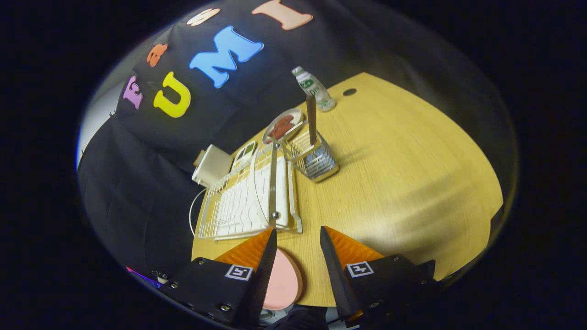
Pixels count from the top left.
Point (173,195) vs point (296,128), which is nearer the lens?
point (296,128)

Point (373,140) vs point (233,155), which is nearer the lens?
point (373,140)

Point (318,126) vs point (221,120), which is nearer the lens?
point (318,126)

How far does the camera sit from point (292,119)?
about 0.562 metres

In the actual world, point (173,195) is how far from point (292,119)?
about 1.072 metres

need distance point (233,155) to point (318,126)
about 0.598 metres

